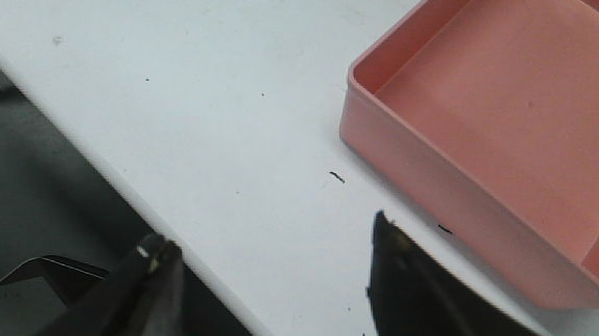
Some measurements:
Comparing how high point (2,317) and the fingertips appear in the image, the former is lower.
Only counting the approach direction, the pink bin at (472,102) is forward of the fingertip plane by 354 millimeters.
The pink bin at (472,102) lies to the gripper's right.
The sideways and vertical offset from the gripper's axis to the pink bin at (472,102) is 186 millimeters to the right and 71 millimeters down.
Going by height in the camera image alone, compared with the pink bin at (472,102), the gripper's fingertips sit lower.
